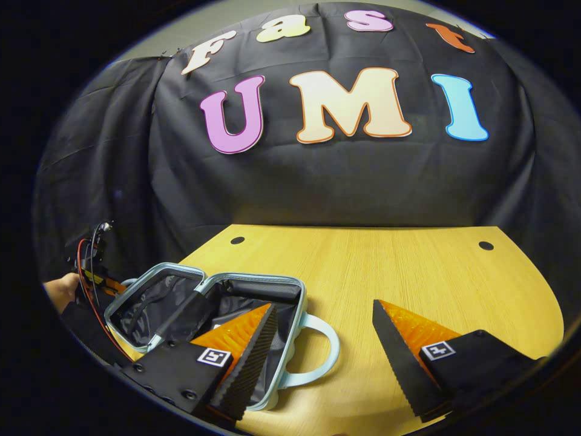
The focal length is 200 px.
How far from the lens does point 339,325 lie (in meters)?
0.300

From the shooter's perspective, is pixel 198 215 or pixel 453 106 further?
pixel 198 215

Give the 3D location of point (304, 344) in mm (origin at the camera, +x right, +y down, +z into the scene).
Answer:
(13, 249, 270)

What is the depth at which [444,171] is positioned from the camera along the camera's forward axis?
483 millimetres

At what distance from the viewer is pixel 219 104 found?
59.6 cm

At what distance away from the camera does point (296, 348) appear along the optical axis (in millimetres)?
265

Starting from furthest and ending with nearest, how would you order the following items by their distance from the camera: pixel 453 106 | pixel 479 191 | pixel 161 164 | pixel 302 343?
1. pixel 161 164
2. pixel 479 191
3. pixel 453 106
4. pixel 302 343

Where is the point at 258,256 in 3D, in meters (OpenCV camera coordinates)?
(-0.099, 0.129, 0.566)

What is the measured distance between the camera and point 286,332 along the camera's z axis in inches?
11.35

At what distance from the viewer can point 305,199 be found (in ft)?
2.178

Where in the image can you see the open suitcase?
[158, 303]

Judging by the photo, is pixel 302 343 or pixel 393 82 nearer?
pixel 302 343

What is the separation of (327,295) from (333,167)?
1.419ft

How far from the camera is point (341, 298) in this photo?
14.40 inches

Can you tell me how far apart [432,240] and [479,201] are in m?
0.298

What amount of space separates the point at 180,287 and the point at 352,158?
0.649 m

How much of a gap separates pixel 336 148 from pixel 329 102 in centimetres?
18.4

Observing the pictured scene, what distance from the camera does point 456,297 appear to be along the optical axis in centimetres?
27.5
